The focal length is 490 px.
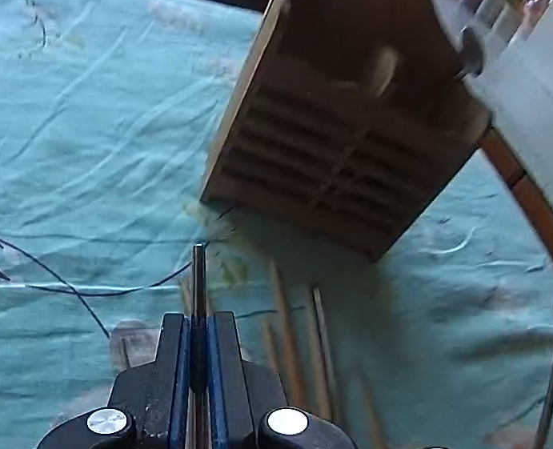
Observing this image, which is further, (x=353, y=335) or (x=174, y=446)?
(x=353, y=335)

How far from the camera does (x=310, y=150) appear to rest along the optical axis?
29.1 centimetres

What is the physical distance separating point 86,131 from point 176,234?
99mm

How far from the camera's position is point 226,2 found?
1233 mm

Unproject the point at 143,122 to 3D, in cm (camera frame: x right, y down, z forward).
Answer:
(-9.6, -7.5, 34.6)

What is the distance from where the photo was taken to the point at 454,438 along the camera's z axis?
28.4 centimetres

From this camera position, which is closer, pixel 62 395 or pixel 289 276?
pixel 62 395

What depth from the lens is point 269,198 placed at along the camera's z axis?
319 mm

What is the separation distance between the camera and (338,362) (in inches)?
11.17

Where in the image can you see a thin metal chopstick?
(198,272)

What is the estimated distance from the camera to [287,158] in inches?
11.65

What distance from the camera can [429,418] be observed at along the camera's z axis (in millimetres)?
286

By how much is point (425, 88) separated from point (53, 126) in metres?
0.253

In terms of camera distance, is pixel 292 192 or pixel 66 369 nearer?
pixel 66 369

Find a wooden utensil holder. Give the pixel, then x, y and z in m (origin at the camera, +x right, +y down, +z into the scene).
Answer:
(344, 124), at (0.040, -0.056, 0.277)

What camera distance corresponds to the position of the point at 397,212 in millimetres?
327

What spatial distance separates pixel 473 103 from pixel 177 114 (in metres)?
0.217

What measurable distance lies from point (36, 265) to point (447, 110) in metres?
0.268

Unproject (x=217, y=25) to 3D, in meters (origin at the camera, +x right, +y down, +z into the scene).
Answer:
(-0.059, -0.212, 0.494)
